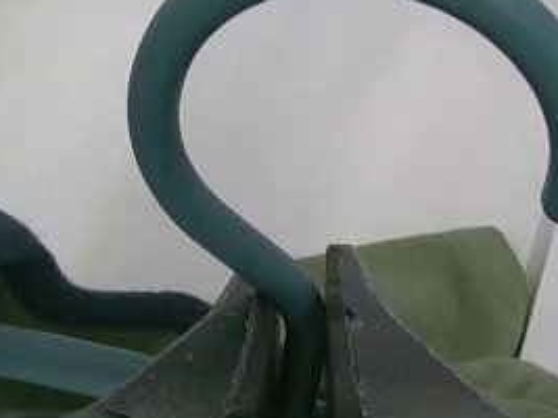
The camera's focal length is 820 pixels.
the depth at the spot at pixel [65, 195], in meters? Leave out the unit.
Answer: 0.430
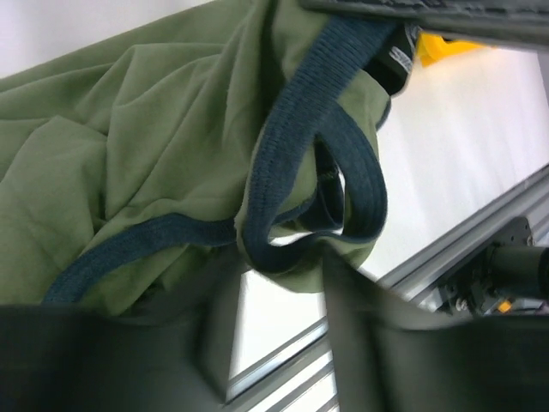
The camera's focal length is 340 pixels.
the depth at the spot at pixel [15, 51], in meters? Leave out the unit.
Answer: 0.194
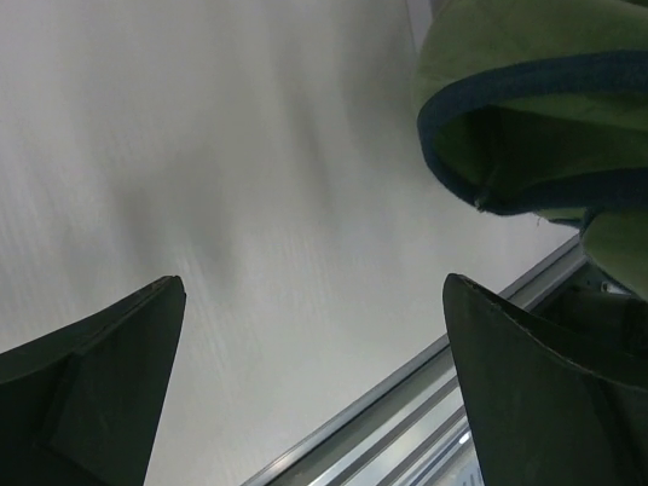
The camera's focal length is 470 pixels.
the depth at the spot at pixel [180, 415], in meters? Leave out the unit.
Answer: 0.240
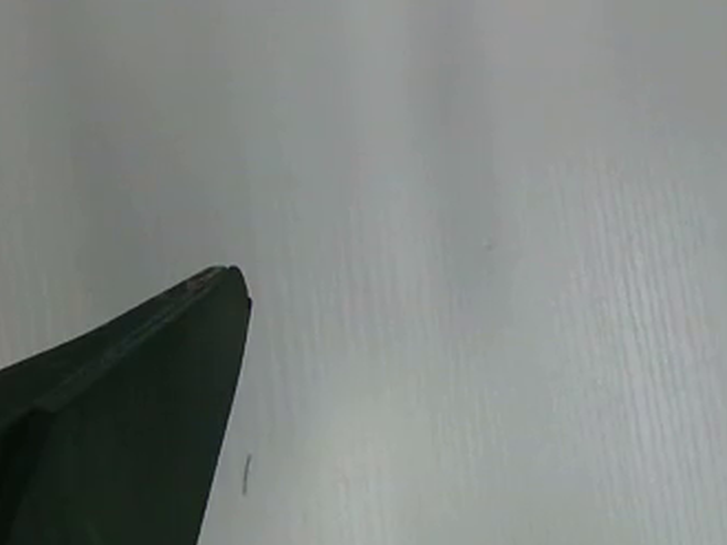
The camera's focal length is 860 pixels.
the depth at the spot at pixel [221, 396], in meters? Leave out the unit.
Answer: 0.144
